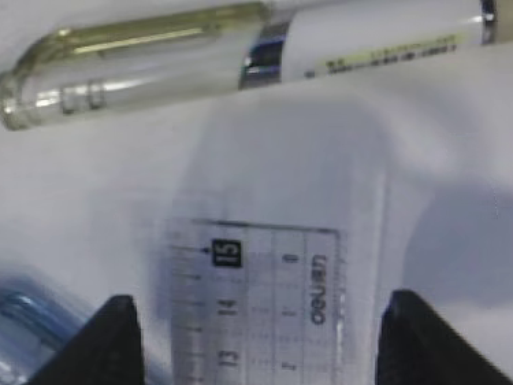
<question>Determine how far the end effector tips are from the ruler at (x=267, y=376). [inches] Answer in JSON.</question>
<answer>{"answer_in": 0.4}</answer>
